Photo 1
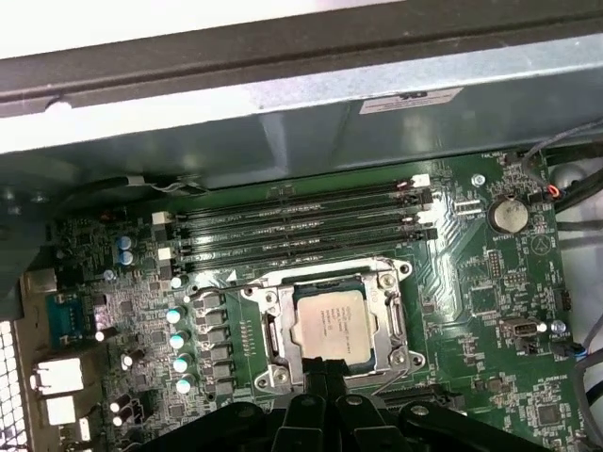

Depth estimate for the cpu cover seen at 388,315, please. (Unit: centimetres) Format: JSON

{"answer_cm": 21.7}

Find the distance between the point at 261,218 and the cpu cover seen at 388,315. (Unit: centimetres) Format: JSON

{"answer_cm": 9.4}

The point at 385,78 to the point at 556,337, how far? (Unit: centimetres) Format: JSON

{"answer_cm": 22.3}

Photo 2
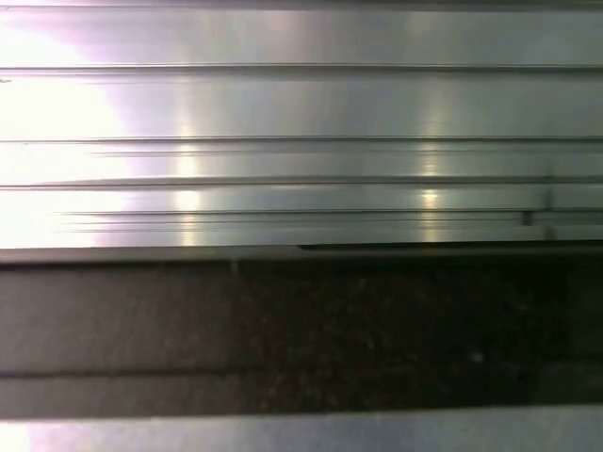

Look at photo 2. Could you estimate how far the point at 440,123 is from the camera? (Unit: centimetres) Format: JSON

{"answer_cm": 19.7}

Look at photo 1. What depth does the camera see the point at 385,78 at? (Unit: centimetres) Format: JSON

{"answer_cm": 7.6}

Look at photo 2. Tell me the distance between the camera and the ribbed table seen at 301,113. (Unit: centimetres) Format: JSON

{"answer_cm": 19.4}

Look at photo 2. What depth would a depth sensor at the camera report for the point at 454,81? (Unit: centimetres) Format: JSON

{"answer_cm": 19.2}

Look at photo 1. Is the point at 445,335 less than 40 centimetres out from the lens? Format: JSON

{"answer": true}

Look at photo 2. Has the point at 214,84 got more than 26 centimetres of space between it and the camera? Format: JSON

{"answer": false}

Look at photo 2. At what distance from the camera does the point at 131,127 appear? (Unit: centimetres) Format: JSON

{"answer_cm": 19.4}

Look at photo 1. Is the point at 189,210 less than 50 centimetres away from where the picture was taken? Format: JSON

{"answer": true}

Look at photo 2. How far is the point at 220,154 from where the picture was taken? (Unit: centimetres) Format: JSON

{"answer_cm": 20.3}

